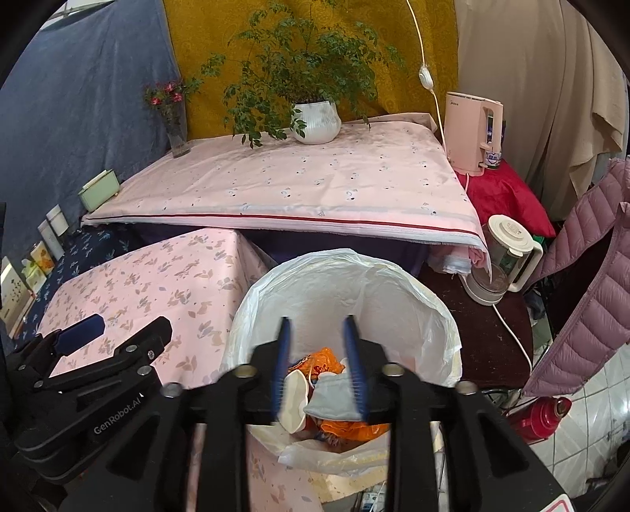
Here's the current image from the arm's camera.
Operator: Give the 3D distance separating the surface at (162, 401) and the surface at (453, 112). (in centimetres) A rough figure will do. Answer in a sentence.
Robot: The surface at (453, 112) lies at a distance from the surface at (162, 401) of about 77 centimetres.
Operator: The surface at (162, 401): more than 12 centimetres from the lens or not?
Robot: no
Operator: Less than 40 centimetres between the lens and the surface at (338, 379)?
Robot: yes
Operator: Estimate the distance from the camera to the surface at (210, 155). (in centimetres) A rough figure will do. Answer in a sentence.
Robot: The surface at (210, 155) is at a depth of 82 centimetres.
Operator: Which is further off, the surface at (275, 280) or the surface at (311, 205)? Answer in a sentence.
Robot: From the camera's viewpoint, the farther of the surface at (275, 280) and the surface at (311, 205) is the surface at (311, 205).
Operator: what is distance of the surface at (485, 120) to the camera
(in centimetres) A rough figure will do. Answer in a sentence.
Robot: The depth of the surface at (485, 120) is 46 centimetres.
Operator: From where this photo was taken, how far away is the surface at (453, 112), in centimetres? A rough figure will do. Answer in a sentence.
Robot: Looking through the camera, the surface at (453, 112) is about 50 centimetres away.
